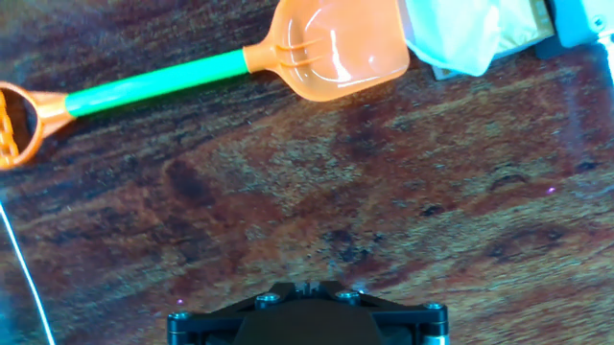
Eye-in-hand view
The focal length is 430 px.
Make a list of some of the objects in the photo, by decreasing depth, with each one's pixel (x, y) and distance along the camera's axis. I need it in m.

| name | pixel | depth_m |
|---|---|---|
| orange toy shovel | [324, 50] | 0.389 |
| light blue plastic object | [462, 36] | 0.350 |

